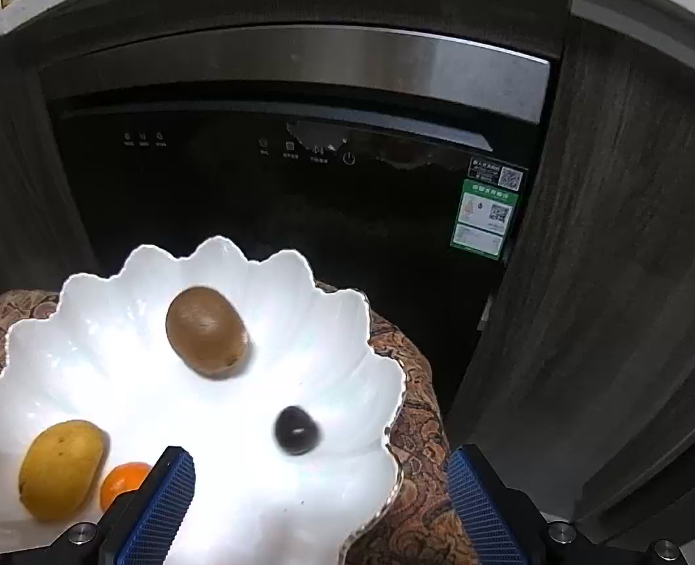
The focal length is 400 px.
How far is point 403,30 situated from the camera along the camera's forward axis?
9.84 inches

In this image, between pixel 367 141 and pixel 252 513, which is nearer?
pixel 252 513

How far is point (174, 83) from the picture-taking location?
0.344 metres

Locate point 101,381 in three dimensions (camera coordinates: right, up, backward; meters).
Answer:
(-0.188, -0.071, -0.262)

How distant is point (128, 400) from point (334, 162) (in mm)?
256

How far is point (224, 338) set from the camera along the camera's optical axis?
257 mm

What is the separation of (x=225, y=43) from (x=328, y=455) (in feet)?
1.104

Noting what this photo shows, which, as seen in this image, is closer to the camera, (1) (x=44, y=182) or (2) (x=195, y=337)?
(2) (x=195, y=337)

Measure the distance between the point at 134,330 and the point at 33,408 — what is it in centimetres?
10.3

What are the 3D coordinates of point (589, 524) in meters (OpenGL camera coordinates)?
(0.442, -0.403, -0.524)

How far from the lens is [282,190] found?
38.1cm

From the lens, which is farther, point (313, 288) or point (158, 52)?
point (158, 52)

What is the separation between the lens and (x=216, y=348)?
25.5cm

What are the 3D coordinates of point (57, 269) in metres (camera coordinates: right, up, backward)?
(-0.488, 0.040, -0.558)

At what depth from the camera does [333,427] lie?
23.3 cm

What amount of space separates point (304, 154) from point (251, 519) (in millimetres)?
292

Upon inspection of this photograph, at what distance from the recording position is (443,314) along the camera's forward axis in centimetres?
39.9

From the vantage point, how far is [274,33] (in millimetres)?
280

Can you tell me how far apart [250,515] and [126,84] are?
1.413ft

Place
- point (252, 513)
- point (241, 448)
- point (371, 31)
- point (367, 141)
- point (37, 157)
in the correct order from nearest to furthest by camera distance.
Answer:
point (252, 513) → point (241, 448) → point (371, 31) → point (367, 141) → point (37, 157)

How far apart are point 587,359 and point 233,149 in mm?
408

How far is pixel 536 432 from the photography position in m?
0.449

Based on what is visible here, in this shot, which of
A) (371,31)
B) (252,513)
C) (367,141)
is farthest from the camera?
(367,141)
